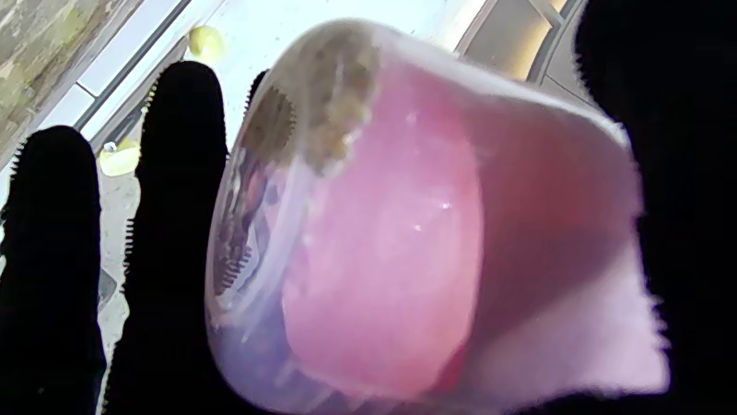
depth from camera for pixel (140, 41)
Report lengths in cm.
48.5
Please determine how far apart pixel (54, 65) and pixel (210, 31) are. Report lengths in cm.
22.8
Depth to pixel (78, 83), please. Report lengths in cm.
44.3
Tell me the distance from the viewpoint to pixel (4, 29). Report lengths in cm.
21.6
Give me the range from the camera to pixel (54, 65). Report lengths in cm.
33.0
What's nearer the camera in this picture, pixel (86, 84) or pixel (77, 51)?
pixel (77, 51)
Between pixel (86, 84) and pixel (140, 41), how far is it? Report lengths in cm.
7.5
